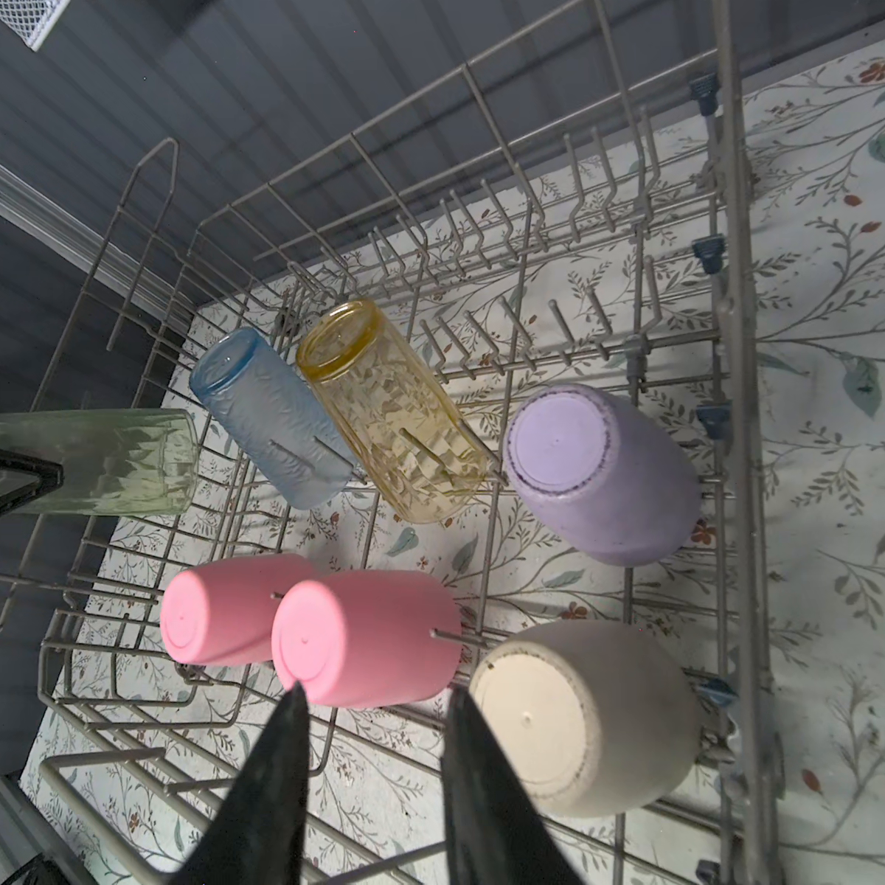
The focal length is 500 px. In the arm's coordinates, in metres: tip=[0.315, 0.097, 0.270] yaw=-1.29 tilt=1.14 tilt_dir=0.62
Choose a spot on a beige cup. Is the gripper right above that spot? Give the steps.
Beige cup: pixel (585, 698)
Where the gripper would land: (571, 743)
Error right in the image: about 0.008 m
Error up in the image: about 0.012 m
Image right, in the arm's axes = (cos(yaw), sin(yaw)) = (cos(-1.29), sin(-1.29)) = (0.277, -0.961)
Image up, in the arm's axes = (-sin(yaw), cos(yaw)) = (0.961, 0.277)
Move = error right * image right + error up * image up = 0.008 * (0.277, -0.961) + 0.012 * (0.961, 0.277) = (0.014, -0.004) m
New position = tip + move = (0.315, 0.097) + (0.014, -0.004) = (0.329, 0.093) m
Length of the move = sqrt(0.014^2 + (-0.004)^2) = 0.015 m
Lined up (within 0.02 m)? 0.015 < 0.02, so yes
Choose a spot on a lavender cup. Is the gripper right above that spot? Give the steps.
Lavender cup: pixel (600, 471)
Where the gripper would land: (571, 743)
Error right in the image: about 0.030 m
Error up in the image: about 0.089 m
Image right, in the arm's axes = (cos(yaw), sin(yaw)) = (cos(-1.29), sin(-1.29)) = (0.277, -0.961)
Image up, in the arm's axes = (-sin(yaw), cos(yaw)) = (0.961, 0.277)
Move = error right * image right + error up * image up = 0.030 * (0.277, -0.961) + 0.089 * (0.961, 0.277) = (0.094, -0.004) m
New position = tip + move = (0.315, 0.097) + (0.094, -0.004) = (0.409, 0.093) m
Length of the move = sqrt(0.094^2 + (-0.004)^2) = 0.094 m
Lined up (within 0.02 m)? 0.094 >= 0.02, so no
